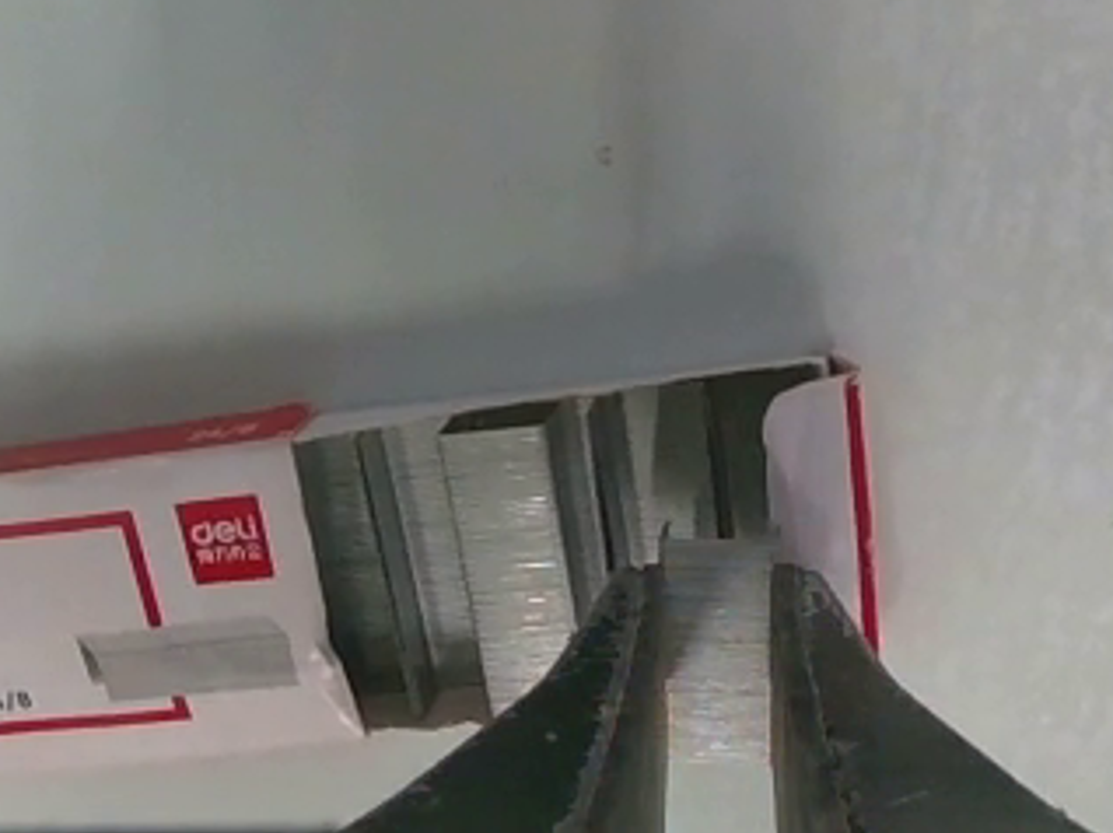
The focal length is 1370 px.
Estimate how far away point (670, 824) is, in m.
0.17
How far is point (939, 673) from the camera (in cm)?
16.0
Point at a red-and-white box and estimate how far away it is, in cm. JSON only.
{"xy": [92, 600], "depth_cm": 15.2}
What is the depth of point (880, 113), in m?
0.14
